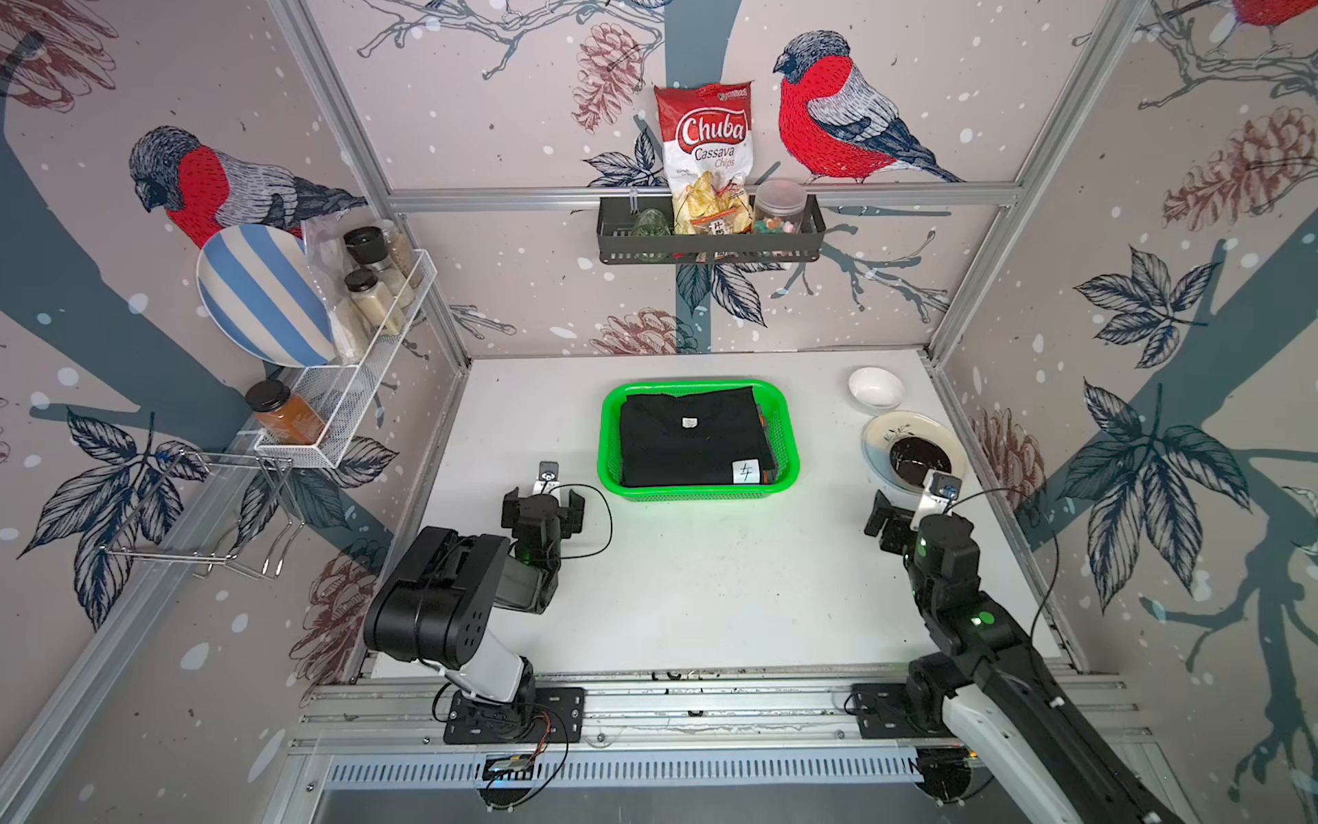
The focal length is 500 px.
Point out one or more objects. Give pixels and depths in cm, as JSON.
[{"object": "black folded t-shirt", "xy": [702, 437], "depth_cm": 101.3}, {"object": "green plastic basket", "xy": [778, 402], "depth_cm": 103.0}, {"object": "beige spice jar", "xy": [380, 310], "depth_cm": 78.4}, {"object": "small white bowl", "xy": [872, 387], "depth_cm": 112.7}, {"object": "orange spice jar", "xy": [284, 417], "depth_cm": 62.0}, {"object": "chrome wire hook rack", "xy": [257, 528], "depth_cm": 69.1}]
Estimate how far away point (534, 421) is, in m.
1.118
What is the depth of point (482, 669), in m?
0.557
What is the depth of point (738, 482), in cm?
93.2
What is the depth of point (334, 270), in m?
0.743
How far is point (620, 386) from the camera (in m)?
1.041
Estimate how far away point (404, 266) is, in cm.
87.4
